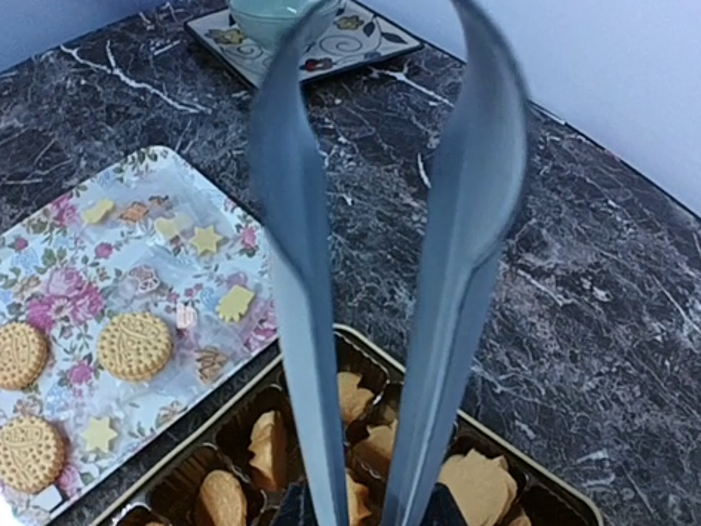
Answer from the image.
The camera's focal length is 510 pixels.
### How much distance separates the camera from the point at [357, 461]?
About 231 mm.

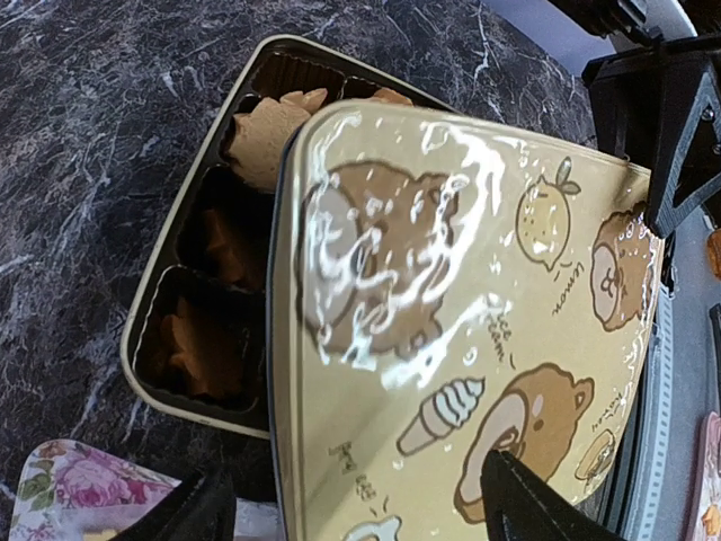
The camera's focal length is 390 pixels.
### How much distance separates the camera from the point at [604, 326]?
About 147 mm.

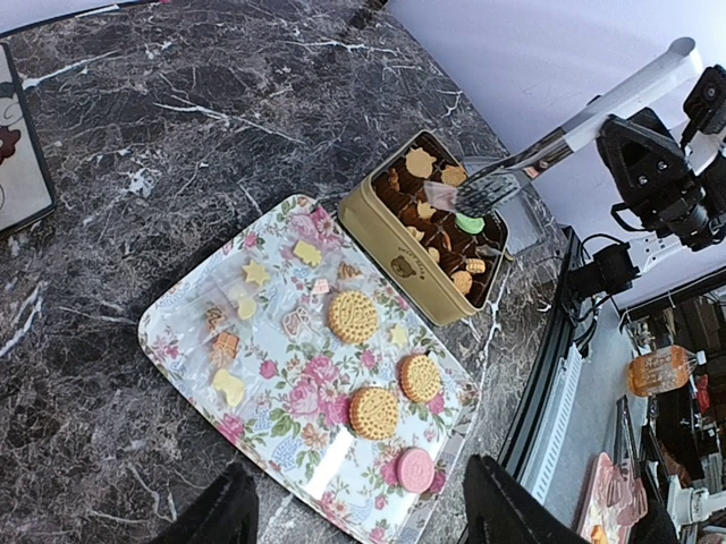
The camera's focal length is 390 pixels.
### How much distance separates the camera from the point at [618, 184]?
About 256 mm.

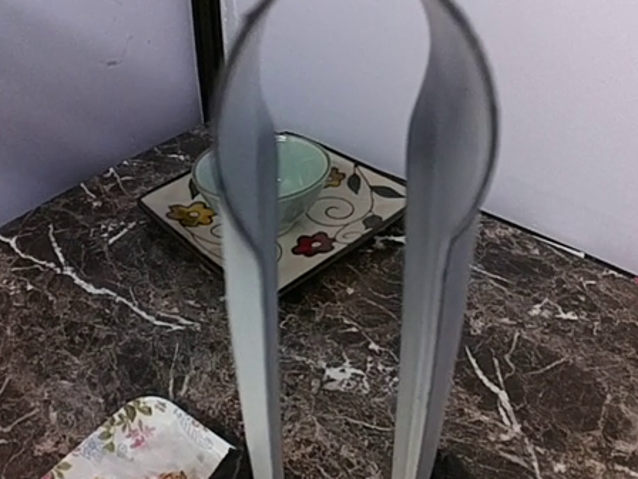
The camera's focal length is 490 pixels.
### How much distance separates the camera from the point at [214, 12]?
About 618 mm.

